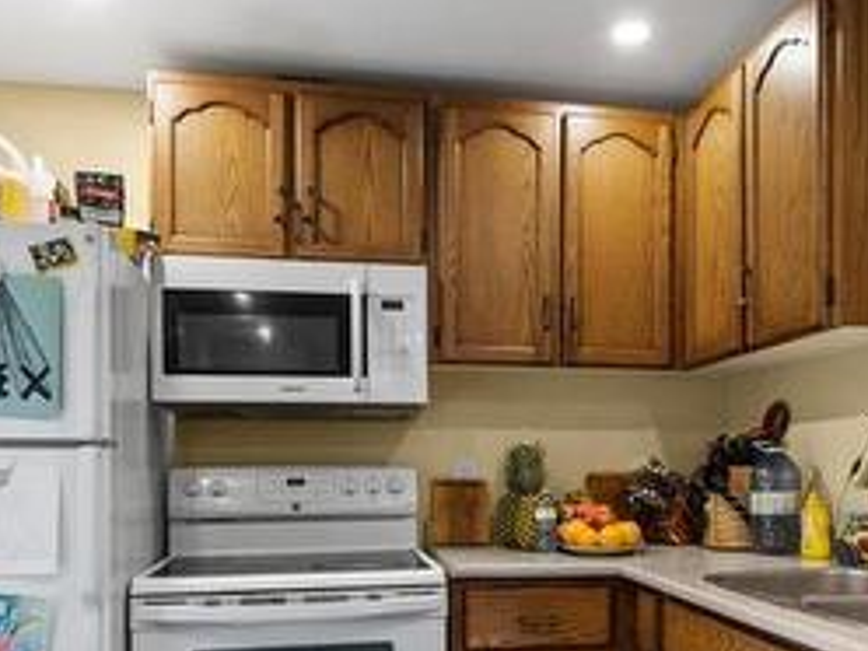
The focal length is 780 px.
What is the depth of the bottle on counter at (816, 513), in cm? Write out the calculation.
Opposite edges: (817, 475), (815, 563)
Actual span: about 23.1 cm
Apparent span = sqrt((817 - 815)^2 + (563 - 475)^2) = 88 px
Depth = focal length * actual span / apparent span = 780 * 23.1 / 88 = 204.8 cm
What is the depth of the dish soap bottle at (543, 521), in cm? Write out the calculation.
Opposite edges: (545, 491), (545, 552)
Actual span: about 18.2 cm
Apparent span = 552 - 491 = 61 px
Depth = focal length * actual span / apparent span = 780 * 18.2 / 61 = 232.7 cm
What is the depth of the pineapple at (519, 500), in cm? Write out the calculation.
Opposite edges: (528, 441), (514, 548)
Actual span: about 35.0 cm
Apparent span = sqrt((528 - 514)^2 + (548 - 441)^2) = 108 px
Depth = focal length * actual span / apparent span = 780 * 35.0 / 108 = 252.8 cm
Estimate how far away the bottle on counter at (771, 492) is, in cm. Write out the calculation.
Opposite edges: (778, 444), (771, 554)
Actual span: about 30.8 cm
Apparent span = sqrt((778 - 771)^2 + (554 - 444)^2) = 110 px
Depth = focal length * actual span / apparent span = 780 * 30.8 / 110 = 218.4 cm
